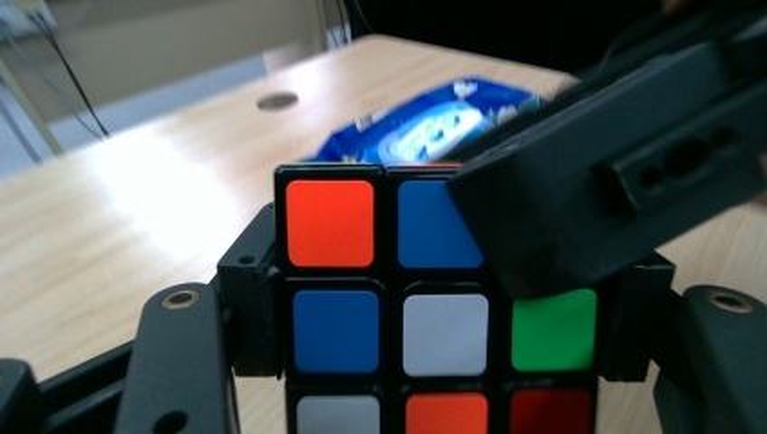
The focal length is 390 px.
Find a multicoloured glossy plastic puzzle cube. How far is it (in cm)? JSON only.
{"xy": [422, 357], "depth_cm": 7.4}
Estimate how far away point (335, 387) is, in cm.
7.5
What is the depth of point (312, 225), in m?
0.073
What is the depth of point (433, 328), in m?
0.073
